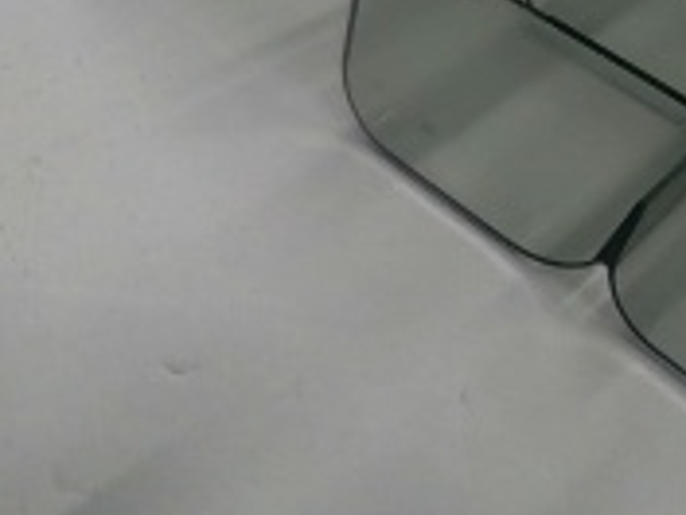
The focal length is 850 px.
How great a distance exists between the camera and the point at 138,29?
178mm

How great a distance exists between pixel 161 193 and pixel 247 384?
0.136ft

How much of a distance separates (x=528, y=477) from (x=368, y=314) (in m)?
0.036

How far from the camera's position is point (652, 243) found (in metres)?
0.153

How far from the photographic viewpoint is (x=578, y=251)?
15.0 cm

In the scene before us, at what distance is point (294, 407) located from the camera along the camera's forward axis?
0.424ft

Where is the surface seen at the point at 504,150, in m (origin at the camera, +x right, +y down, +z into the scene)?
(0.027, -0.018, 0.145)

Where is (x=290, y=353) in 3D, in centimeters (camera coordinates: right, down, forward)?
(-0.9, 1.5, 13.5)

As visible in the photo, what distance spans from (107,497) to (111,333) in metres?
0.027

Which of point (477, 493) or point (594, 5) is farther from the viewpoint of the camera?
point (594, 5)

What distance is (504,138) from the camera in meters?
0.144

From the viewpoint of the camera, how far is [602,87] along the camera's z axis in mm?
127

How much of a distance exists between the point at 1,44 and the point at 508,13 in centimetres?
10.3

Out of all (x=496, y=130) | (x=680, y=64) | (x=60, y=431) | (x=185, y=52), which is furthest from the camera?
(x=680, y=64)

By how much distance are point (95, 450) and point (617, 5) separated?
16.4 centimetres

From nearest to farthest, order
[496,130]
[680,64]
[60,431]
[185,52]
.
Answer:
1. [60,431]
2. [496,130]
3. [185,52]
4. [680,64]

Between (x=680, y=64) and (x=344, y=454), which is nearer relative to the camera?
(x=344, y=454)

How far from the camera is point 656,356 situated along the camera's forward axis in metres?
0.147

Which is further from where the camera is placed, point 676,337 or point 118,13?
point 118,13

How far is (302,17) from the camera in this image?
190 millimetres

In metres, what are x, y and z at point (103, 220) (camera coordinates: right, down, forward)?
(-0.042, -0.006, 0.145)

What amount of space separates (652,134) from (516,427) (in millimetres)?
48

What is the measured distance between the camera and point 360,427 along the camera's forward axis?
0.129 m
